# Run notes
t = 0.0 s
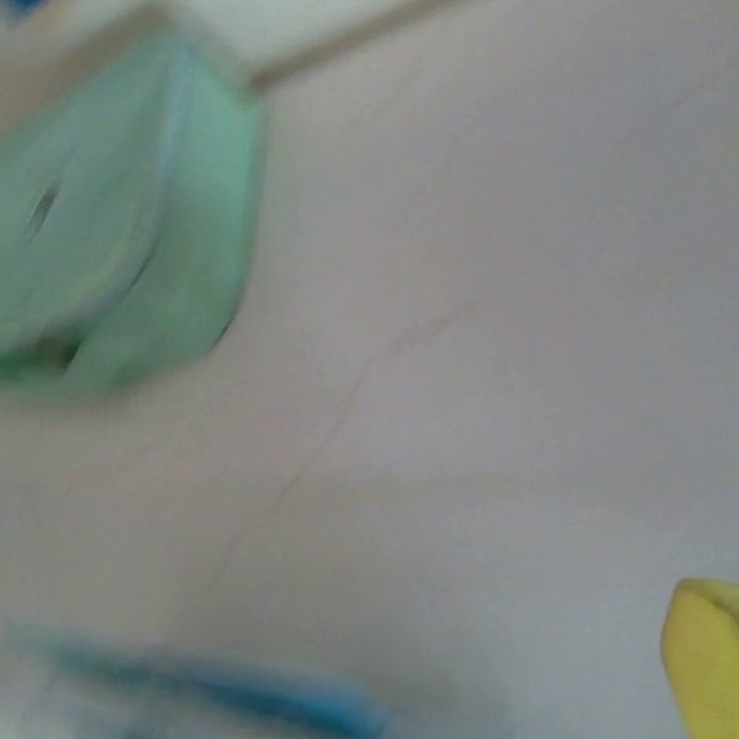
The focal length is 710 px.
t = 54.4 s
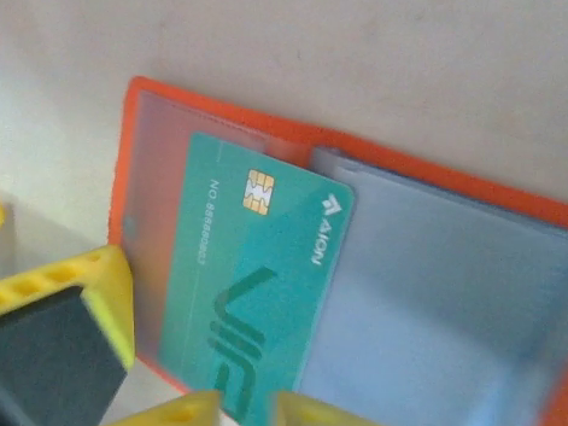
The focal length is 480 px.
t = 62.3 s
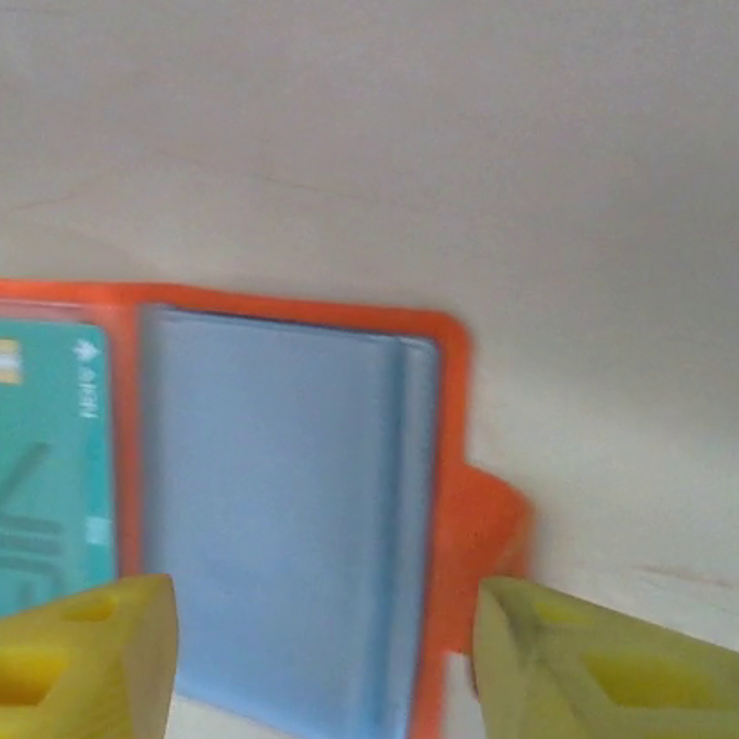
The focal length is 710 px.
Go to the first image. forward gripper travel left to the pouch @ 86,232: 35 cm
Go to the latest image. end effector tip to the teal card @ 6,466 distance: 13 cm
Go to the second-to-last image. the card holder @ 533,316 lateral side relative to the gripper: Right
